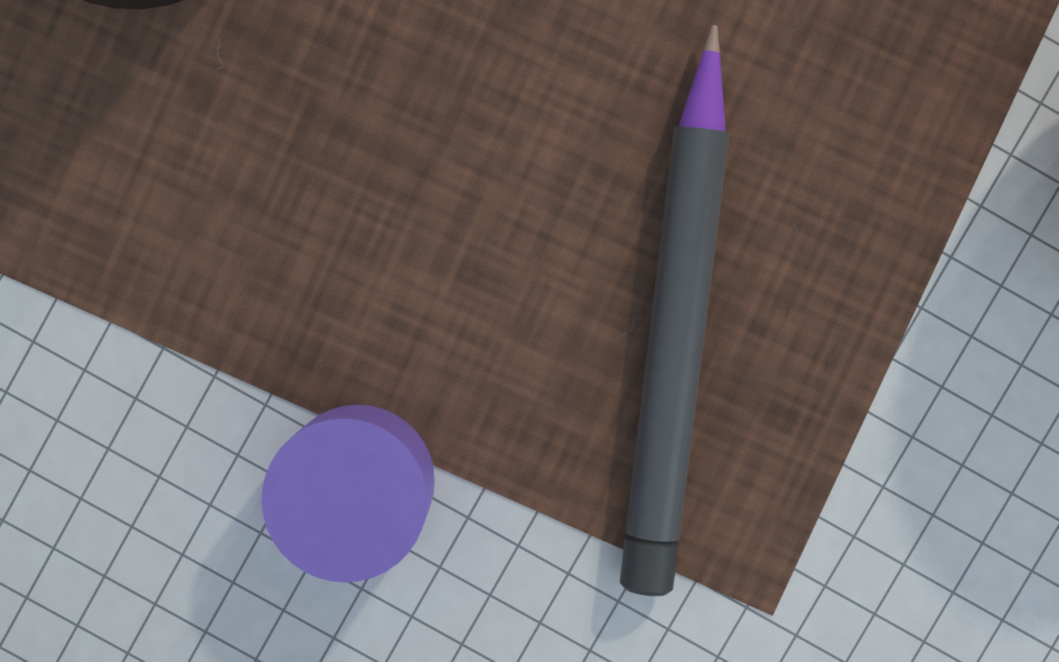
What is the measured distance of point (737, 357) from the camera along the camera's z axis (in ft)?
0.927

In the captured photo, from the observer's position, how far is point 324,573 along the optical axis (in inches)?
10.36

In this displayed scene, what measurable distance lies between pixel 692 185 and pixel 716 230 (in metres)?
0.010

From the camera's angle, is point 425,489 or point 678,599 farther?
point 678,599

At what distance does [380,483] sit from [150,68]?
9.4cm

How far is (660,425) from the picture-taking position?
0.273m

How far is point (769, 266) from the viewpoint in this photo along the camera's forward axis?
281mm

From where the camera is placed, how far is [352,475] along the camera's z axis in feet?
0.859

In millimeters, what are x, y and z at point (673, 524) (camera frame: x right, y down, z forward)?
(28, 38, 275)

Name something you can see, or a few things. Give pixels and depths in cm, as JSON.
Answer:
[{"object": "cap", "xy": [348, 493], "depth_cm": 26.2}]

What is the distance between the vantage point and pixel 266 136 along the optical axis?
279 mm

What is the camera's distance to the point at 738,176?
280mm

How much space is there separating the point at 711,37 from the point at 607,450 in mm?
84

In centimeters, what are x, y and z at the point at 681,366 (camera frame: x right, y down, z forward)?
(2.9, 0.7, 27.2)

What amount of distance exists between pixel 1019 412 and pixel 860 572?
4.5cm

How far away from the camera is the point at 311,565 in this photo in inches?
10.36

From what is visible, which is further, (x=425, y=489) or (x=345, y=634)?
(x=345, y=634)
